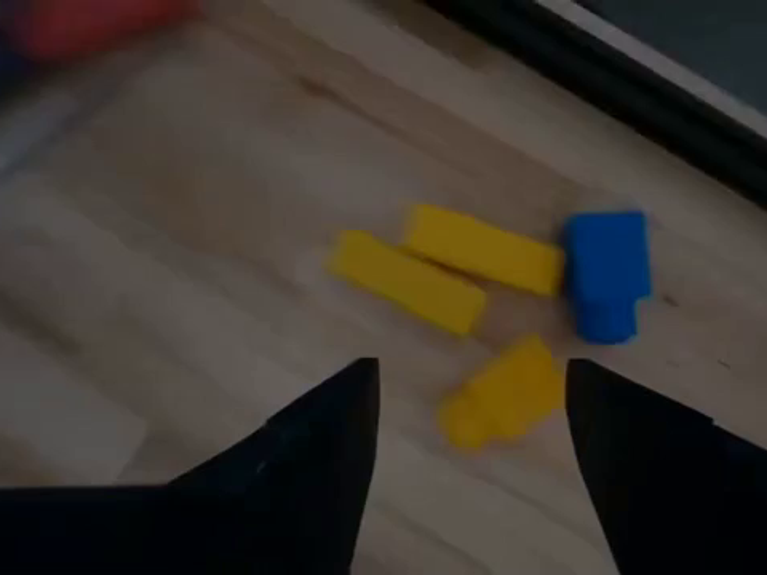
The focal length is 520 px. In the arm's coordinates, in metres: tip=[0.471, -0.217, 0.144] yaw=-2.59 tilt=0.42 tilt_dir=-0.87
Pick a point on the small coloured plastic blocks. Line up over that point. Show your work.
Small coloured plastic blocks: pixel (483, 251)
Spot straight below the gripper: (469, 343)
Offset right in the picture ≈ 0.006 m
Offset up in the picture ≈ 0.044 m
Picture right, in the arm's axes = (cos(yaw), sin(yaw)) = (cos(-2.59), sin(-2.59)) = (-0.852, -0.524)
Picture up, in the arm's axes = (-sin(yaw), cos(yaw)) = (0.524, -0.852)
Move = offset right × picture right + offset up × picture up = 0.006 × (-0.852, -0.524) + 0.044 × (0.524, -0.852) = (0.018, -0.041) m
Target = tip + move = (0.471, -0.217) + (0.018, -0.041) = (0.489, -0.258) m
Length of the move = √(0.018² + (-0.041)²) = 0.045 m
Lined up before the move (within 0.02 m)? 0.045 ≥ 0.02, so no
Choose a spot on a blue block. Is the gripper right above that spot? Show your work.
Blue block: pixel (608, 272)
Spot straight below the gripper: (469, 343)
Offset right in the picture ≈ 0.059 m
Offset up in the picture ≈ 0.033 m
Picture right, in the arm's axes = (cos(yaw), sin(yaw)) = (cos(-2.59), sin(-2.59)) = (-0.852, -0.524)
Picture up, in the arm's axes = (-sin(yaw), cos(yaw)) = (0.524, -0.852)
Move = offset right × picture right + offset up × picture up = 0.059 × (-0.852, -0.524) + 0.033 × (0.524, -0.852) = (-0.033, -0.059) m
Target = tip + move = (0.471, -0.217) + (-0.033, -0.059) = (0.438, -0.276) m
Length of the move = √((-0.033)² + (-0.059)²) = 0.068 m
Lined up (within 0.02 m)? 0.068 ≥ 0.02, so no
